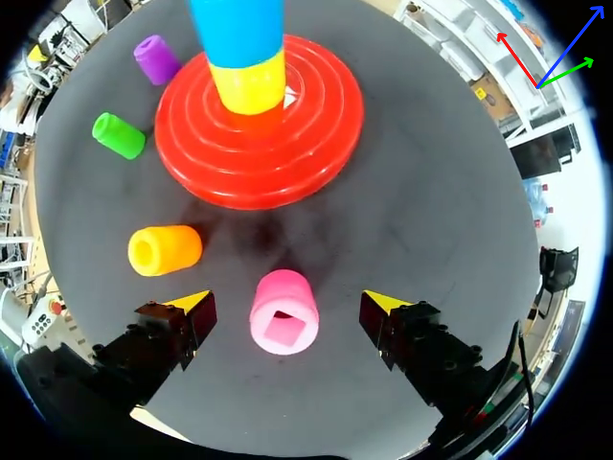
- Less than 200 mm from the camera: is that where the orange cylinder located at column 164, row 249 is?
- yes
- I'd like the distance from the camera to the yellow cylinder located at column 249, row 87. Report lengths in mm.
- Estimated at 93 mm.
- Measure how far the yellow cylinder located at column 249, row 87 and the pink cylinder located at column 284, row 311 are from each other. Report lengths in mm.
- Best guess: 119 mm.
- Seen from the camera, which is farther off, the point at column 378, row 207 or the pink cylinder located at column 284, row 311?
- Farther: the point at column 378, row 207
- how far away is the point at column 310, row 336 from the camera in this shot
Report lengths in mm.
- Maybe 86 mm.
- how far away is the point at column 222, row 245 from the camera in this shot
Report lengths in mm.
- It's roughly 138 mm from the lens.
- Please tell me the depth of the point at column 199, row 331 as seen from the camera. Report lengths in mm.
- I'd say 81 mm.
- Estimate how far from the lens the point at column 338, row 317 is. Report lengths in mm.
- Roughly 138 mm.
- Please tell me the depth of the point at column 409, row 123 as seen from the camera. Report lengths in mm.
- About 150 mm.
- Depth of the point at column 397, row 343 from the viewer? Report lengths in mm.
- About 62 mm.
